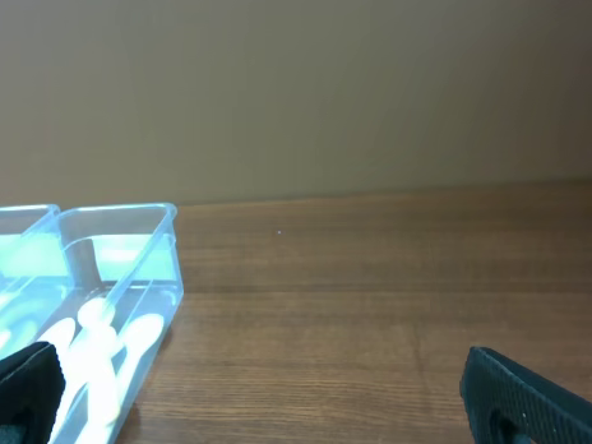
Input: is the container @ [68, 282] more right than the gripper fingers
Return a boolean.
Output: False
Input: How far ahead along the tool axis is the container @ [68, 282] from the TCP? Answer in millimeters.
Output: 321 mm.
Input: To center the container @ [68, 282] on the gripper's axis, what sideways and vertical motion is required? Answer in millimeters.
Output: Left by 223 mm and down by 196 mm.
